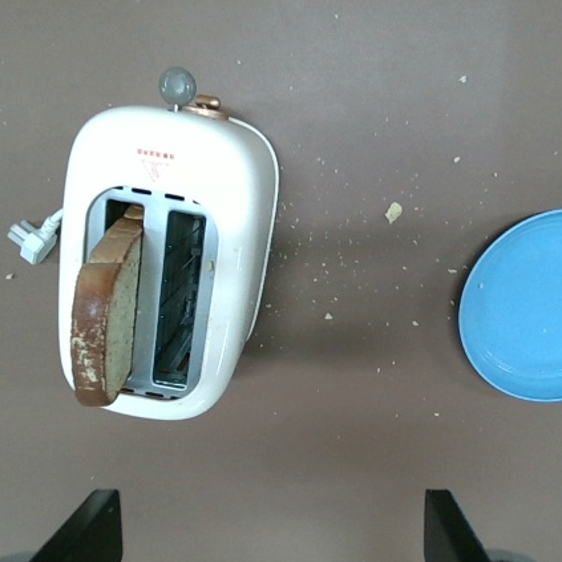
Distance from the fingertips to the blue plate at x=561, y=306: 45 centimeters.
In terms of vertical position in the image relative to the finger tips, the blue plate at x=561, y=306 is further up.
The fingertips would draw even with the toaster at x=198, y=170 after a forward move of 18 centimeters.
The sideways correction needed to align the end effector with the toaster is 6 centimeters to the left.
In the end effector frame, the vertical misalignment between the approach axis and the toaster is 13 centimeters up.
